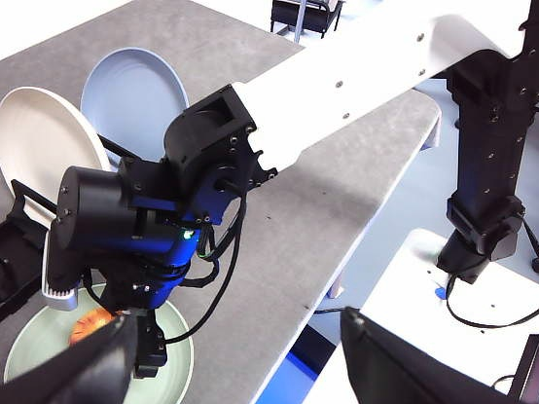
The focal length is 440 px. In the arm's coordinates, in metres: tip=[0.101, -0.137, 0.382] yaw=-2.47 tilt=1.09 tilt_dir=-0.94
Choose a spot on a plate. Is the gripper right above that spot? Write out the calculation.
Plate: at (169, 389)
Spot straight below the gripper: below the picture
Offset right in the picture ~ -0.050 m
Offset up in the picture ~ 0.128 m
Picture right, in the arm's axes = (cos(yaw), sin(yaw)) = (cos(-2.47), sin(-2.47)) = (-0.783, -0.622)
Picture up, in the arm's axes = (-sin(yaw), cos(yaw)) = (0.622, -0.783)
Move = offset right * picture right + offset up * picture up = -0.050 * (-0.783, -0.622) + 0.128 * (0.622, -0.783) = (0.119, -0.069) m
Target = tip + move = (0.101, -0.137) + (0.119, -0.069) = (0.220, -0.206) m
Length of the move = sqrt(0.119**2 + (-0.069)**2) = 0.138 m
Lined up (within 0.02 m)? 0.138 >= 0.02, so no
